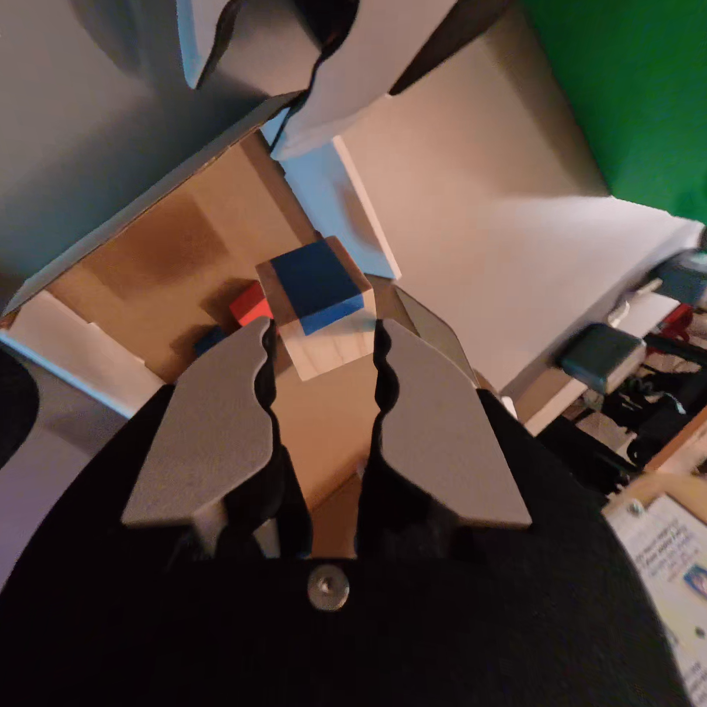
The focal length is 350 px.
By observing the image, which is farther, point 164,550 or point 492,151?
point 492,151

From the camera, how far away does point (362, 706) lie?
0.041m

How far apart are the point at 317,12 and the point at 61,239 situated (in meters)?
0.164

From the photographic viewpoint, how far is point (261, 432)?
0.079 metres

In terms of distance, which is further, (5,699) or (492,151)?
(492,151)

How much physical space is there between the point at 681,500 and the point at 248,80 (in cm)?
51.7

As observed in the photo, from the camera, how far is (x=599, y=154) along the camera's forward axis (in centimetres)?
31.7

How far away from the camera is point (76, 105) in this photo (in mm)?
137

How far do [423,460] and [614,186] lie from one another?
0.399 metres

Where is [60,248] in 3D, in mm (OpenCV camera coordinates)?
(-142, -50, 157)

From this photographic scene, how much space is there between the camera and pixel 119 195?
0.160 meters

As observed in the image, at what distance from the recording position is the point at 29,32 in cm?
12.1

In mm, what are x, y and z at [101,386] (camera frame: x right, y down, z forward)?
(-114, 15, 150)

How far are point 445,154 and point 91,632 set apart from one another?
28.2 cm

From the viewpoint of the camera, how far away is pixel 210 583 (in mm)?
49

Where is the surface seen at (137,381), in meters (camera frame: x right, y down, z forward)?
(-0.118, 0.015, 0.183)

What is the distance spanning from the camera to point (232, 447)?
74mm

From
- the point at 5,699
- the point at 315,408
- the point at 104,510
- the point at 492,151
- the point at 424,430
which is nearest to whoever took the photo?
the point at 5,699

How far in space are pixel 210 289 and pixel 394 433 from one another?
16.5 cm

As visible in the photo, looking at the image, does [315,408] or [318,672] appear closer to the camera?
[318,672]

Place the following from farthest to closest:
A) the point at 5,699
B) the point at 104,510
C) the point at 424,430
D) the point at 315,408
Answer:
the point at 315,408 > the point at 424,430 > the point at 104,510 > the point at 5,699

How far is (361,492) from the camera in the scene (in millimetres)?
241

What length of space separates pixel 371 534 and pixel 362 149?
0.210m
